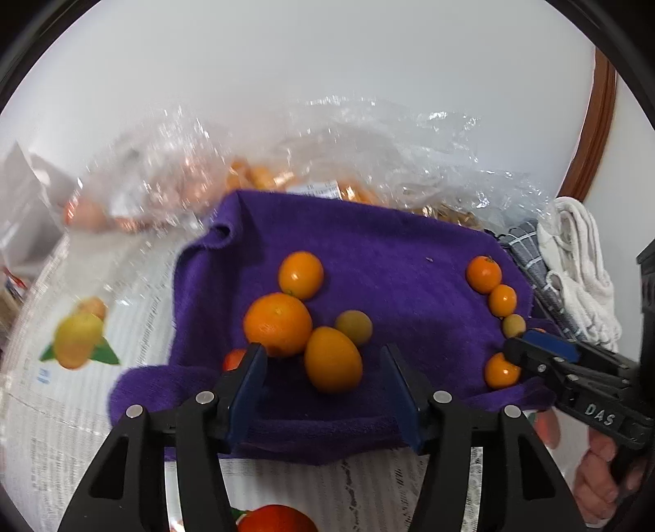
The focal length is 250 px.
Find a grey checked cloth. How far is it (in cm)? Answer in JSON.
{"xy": [522, 244], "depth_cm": 29.1}
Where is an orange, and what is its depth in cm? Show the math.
Pixel: (301, 270)
Opposite edges: (280, 266), (322, 283)
Apparent size = √((322 − 280)² + (283 − 266)²) = 45 px
Physical size ≈ 3.2 cm
Distance from the camera = focal length × physical size / apparent size = 250 × 3.2 / 45 = 17.8 cm
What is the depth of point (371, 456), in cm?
11.8
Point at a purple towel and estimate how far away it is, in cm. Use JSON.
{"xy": [396, 267], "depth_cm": 23.8}
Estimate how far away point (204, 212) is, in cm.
19.9
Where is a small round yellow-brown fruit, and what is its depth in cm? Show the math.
Pixel: (353, 324)
Opposite edges: (341, 313), (370, 337)
Apparent size = √((370 − 341)² + (337 − 313)²) = 38 px
Physical size ≈ 2.4 cm
Distance from the camera = focal length × physical size / apparent size = 250 × 2.4 / 38 = 15.8 cm
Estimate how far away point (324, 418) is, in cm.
12.7
